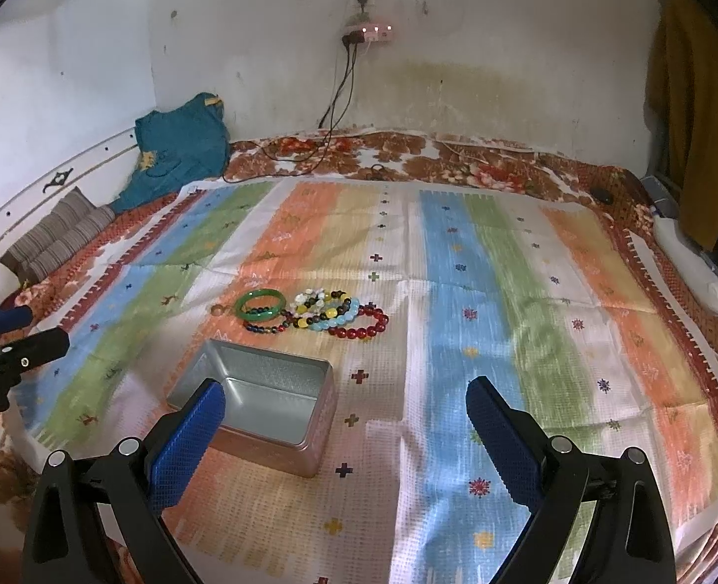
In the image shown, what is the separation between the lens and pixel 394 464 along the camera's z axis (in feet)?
0.779

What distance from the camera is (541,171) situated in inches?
31.41

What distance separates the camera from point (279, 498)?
22.0cm

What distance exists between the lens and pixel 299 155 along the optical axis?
0.931 meters

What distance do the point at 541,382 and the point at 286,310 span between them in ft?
1.157

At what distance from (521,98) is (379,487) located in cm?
115.6

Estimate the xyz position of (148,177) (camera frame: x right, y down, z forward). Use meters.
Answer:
(-0.702, -0.391, 0.793)

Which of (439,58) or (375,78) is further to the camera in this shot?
(375,78)

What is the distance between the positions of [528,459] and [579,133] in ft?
4.064

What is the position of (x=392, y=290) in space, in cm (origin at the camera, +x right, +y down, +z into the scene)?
(4.8, -0.2, 44.1)

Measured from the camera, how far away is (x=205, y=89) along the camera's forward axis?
947 millimetres

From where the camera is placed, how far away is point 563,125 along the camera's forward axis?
799 millimetres

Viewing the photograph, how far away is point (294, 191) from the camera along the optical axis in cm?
73.3

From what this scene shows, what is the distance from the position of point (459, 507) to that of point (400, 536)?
6.7cm

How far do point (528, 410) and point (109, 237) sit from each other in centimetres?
99.0

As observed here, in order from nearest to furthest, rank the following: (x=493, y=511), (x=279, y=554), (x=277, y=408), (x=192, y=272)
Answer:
(x=279, y=554) → (x=493, y=511) → (x=277, y=408) → (x=192, y=272)

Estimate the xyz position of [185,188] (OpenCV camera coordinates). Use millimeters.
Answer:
(-548, -335, 818)

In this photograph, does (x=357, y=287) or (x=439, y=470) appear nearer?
(x=439, y=470)

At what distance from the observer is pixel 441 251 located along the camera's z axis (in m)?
0.523

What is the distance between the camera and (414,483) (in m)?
0.230

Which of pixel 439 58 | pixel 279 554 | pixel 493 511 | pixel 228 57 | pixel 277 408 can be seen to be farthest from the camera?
pixel 228 57

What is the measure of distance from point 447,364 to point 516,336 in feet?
0.373
